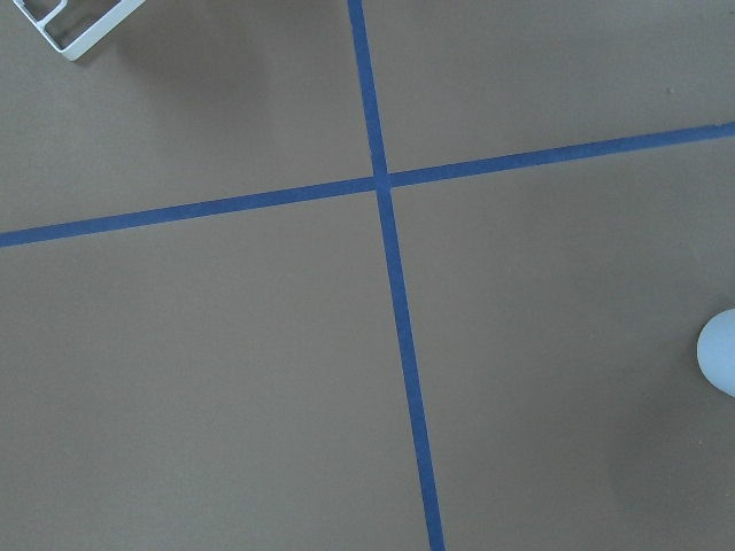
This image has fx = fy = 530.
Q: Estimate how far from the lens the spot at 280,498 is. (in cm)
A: 36.5 cm
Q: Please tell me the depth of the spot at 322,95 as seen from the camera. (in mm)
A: 372 mm
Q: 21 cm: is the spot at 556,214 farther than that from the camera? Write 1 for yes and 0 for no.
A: 1
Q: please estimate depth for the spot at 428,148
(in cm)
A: 36.9 cm
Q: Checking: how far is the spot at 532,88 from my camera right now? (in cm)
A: 36.9 cm
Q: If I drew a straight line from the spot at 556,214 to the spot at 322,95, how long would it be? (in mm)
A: 181 mm
